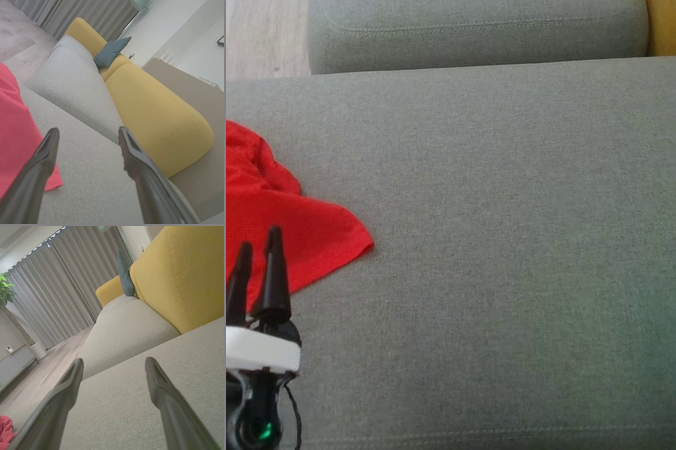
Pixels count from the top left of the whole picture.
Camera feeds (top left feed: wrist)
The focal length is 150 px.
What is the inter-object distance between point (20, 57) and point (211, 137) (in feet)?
5.21

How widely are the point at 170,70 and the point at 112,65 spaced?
0.61 meters

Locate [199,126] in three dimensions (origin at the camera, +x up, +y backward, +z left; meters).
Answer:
(-0.068, -0.774, -0.409)

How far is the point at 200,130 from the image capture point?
77.7cm

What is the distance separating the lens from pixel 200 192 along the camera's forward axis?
814mm

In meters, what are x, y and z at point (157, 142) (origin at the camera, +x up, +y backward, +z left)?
(-0.151, -0.787, -0.221)

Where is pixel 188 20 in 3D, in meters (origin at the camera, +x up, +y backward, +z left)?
(1.004, -1.818, -0.838)

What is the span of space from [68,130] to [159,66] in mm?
1580

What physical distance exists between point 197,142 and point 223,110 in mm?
347

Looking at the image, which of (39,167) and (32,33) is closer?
(39,167)

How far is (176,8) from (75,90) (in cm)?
221.1

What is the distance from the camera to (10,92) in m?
0.19

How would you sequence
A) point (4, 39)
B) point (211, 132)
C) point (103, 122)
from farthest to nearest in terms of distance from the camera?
point (4, 39) → point (211, 132) → point (103, 122)

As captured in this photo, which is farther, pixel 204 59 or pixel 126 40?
pixel 126 40

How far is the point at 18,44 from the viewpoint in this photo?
152.6 cm

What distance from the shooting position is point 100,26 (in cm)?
337.1

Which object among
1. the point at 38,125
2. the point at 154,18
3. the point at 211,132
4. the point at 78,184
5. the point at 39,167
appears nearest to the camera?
the point at 39,167

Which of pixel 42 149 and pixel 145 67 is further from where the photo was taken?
pixel 145 67

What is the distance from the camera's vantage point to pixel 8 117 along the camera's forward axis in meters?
0.18

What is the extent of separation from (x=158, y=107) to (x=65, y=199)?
0.77 meters

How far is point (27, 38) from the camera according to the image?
190.0cm

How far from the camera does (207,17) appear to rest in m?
1.84

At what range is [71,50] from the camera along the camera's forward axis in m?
1.46
